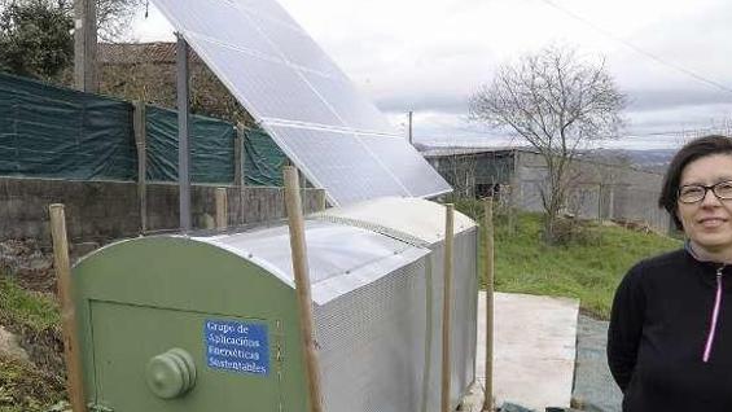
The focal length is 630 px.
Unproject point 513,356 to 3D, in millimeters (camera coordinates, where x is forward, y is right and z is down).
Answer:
(6652, 1567, 1605)

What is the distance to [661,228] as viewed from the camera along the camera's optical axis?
2584cm

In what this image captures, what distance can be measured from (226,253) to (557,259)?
14.1 m

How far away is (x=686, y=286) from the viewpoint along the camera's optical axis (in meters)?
1.92

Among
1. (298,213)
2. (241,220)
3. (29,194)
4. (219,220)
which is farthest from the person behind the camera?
(241,220)

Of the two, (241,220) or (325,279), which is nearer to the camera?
(325,279)

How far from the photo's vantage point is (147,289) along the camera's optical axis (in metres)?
2.81

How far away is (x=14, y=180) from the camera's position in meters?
6.19

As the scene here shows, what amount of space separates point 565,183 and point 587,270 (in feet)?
10.7

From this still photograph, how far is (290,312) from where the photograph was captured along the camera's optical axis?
2527mm

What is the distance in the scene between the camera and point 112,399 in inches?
117

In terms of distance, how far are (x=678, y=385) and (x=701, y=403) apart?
7 cm

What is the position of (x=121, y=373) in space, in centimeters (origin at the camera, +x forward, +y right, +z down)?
(291, -114, 78)

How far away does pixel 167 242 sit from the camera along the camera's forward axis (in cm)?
274

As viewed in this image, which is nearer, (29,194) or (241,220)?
(29,194)

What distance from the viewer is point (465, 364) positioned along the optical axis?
4995 millimetres

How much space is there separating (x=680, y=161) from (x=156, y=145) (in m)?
7.29

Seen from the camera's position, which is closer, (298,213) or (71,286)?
(298,213)

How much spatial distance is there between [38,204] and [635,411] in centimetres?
620

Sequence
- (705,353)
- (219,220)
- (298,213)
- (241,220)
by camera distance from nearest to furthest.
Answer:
1. (705,353)
2. (298,213)
3. (219,220)
4. (241,220)

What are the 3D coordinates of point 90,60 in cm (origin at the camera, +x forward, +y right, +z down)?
(803, -346, -182)

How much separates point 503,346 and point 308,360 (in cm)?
504

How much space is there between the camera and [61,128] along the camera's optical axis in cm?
685
